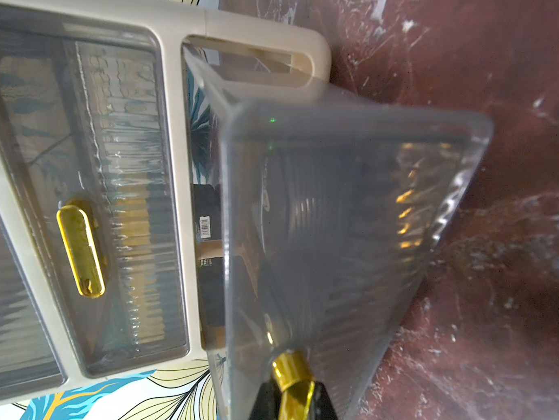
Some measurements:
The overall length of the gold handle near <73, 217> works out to 5.7 centimetres.
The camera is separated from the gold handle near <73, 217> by 14.4 centimetres.
